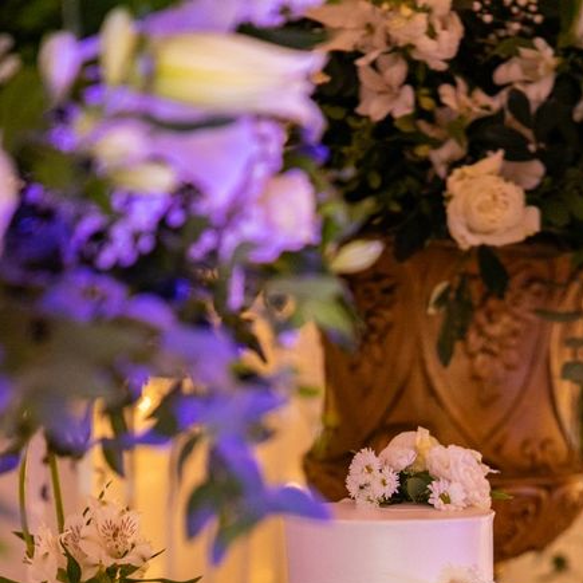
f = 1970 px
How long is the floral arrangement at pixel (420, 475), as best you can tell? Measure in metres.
Looks like 0.118 m.
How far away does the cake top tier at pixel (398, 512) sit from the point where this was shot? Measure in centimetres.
Close to 164.4 cm.
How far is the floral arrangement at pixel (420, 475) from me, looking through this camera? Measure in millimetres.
I'd say 1684 mm.
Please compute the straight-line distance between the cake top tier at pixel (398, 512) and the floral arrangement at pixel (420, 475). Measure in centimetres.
That's roughly 5.2 cm.
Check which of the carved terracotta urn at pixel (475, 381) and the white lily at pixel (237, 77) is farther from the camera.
The carved terracotta urn is deeper.
